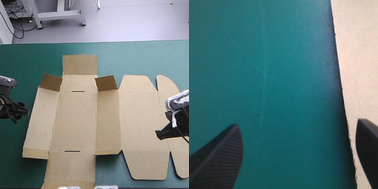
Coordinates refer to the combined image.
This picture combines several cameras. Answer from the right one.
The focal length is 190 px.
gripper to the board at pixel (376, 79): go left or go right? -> right
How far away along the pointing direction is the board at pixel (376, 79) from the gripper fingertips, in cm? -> around 15.0 centimeters
